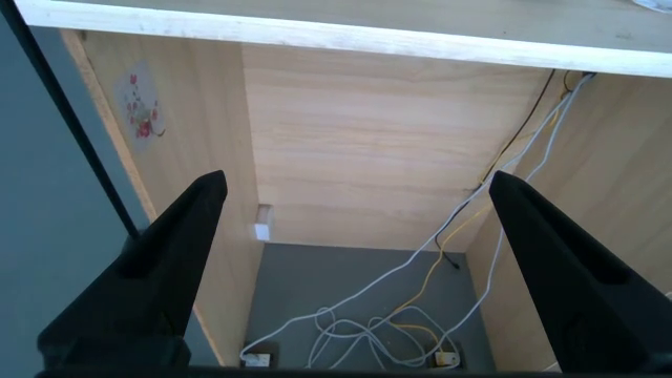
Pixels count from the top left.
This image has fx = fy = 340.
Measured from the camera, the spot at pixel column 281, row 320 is 113.5 cm away.
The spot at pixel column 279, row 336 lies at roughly 110.7 cm from the camera.
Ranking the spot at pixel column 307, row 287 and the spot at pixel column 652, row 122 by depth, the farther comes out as the spot at pixel column 307, row 287.
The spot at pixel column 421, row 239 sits 129.0 cm from the camera.
